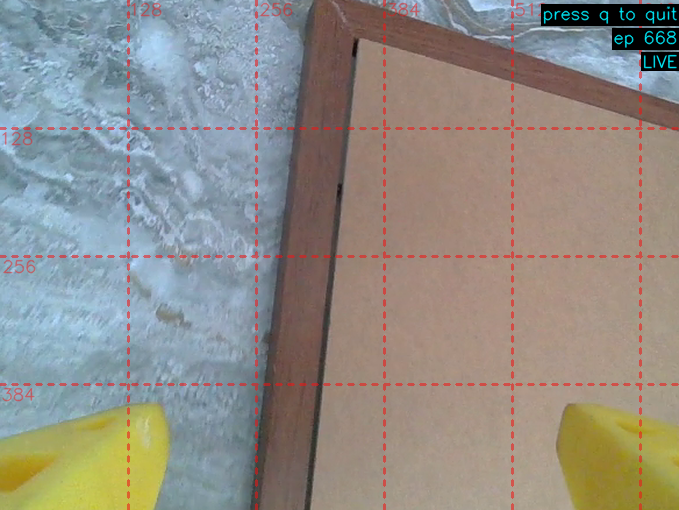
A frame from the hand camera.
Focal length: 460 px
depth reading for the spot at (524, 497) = 17.7cm
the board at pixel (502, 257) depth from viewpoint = 18.0cm
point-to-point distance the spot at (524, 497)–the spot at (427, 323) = 8.3cm
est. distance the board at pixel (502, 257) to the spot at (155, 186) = 13.2cm
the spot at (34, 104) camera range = 14.7cm
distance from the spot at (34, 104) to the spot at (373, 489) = 16.9cm
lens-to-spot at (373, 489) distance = 15.7cm
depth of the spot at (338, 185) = 16.4cm
